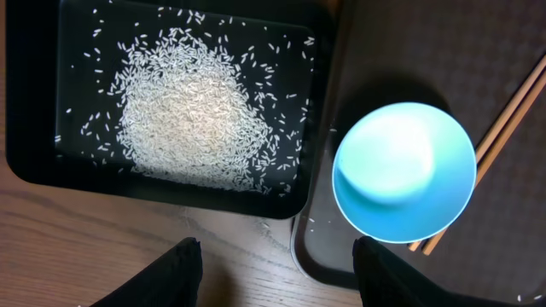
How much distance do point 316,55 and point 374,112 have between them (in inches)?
3.22

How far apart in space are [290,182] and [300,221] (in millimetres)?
42

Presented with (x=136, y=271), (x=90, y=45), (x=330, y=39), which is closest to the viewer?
(x=330, y=39)

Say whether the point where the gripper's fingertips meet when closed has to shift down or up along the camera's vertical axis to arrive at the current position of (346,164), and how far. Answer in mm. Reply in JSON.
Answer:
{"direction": "up", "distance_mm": 24}

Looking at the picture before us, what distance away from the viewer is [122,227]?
296mm

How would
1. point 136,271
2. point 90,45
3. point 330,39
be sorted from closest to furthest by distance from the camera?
point 330,39
point 90,45
point 136,271

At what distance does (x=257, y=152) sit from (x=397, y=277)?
0.719 ft

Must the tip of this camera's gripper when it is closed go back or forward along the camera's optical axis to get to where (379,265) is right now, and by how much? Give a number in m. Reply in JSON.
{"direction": "back", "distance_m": 0.021}

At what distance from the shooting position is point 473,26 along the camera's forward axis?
255 mm

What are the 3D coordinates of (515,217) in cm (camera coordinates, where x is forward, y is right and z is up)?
(28.0, 24.6, -6.4)

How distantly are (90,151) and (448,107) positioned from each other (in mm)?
358

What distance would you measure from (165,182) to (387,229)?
0.721 ft

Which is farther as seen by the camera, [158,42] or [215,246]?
[215,246]

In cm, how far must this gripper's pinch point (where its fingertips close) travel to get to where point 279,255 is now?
21.6

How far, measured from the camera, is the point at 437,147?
0.842ft

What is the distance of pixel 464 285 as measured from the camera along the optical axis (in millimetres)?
292

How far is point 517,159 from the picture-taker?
10.68 inches

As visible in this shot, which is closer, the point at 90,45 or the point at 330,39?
the point at 330,39

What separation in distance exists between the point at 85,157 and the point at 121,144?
0.04 m

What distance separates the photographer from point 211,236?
296 millimetres

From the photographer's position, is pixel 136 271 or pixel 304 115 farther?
pixel 136 271

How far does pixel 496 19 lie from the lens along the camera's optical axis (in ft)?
0.83

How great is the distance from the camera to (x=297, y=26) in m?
0.26

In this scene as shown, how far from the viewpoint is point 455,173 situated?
0.804 ft

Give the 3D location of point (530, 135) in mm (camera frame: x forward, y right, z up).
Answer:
(268, 249, 18)

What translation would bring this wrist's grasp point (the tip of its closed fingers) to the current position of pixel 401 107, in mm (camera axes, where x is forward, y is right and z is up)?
(140, 108, 73)

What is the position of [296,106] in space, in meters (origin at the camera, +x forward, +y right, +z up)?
(0.270, 0.021, 0.046)
